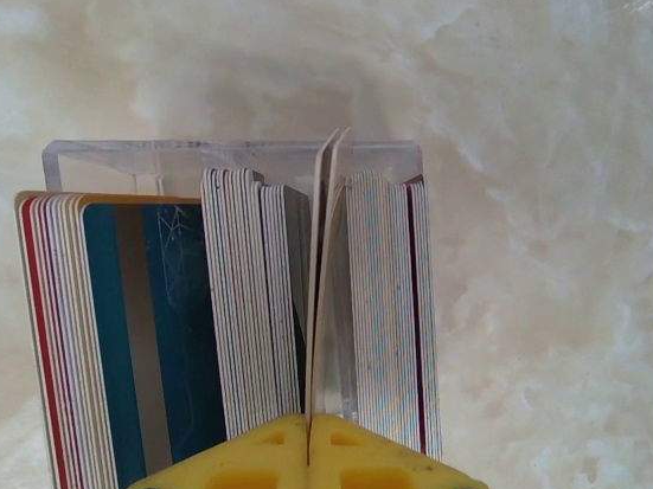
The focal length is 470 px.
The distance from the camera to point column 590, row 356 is 23 centimeters.
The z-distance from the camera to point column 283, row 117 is 18 centimeters.
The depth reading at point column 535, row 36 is 22 centimeters.
